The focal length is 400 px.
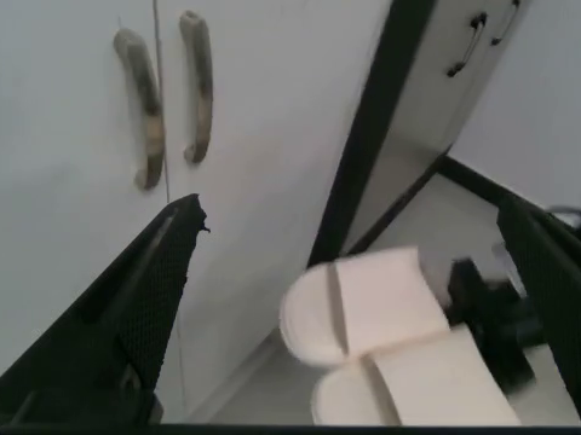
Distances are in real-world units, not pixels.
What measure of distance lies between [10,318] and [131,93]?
0.481ft

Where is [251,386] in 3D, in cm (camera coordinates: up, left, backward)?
(-32.9, 7.7, -76.9)

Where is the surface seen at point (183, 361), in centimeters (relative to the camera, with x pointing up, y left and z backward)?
(-15.9, 11.8, -43.8)

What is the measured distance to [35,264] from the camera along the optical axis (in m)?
0.23

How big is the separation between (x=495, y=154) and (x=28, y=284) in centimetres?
140.0

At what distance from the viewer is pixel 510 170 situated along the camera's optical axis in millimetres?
1319

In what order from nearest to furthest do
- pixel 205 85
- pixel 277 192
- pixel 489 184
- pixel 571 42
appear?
1. pixel 205 85
2. pixel 277 192
3. pixel 571 42
4. pixel 489 184

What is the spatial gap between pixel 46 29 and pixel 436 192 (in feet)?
4.42

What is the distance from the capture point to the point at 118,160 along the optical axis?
0.25 m

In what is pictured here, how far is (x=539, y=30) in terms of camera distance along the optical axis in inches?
41.60

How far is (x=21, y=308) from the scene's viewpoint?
0.774ft

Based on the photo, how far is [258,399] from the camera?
2.540 ft

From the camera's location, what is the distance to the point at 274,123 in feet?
1.25

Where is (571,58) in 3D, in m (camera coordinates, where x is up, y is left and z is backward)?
(0.456, -0.803, -1.060)

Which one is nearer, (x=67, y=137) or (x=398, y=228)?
(x=67, y=137)

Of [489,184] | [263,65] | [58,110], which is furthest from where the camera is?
[489,184]

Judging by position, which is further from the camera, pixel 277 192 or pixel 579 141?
pixel 579 141

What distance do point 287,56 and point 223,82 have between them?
84 millimetres

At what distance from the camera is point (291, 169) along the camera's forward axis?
0.45m

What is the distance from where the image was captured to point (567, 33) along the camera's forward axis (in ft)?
3.42

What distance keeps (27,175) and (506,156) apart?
1.41 meters

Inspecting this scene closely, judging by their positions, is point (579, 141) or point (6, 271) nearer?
point (6, 271)

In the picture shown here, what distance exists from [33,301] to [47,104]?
0.12 m
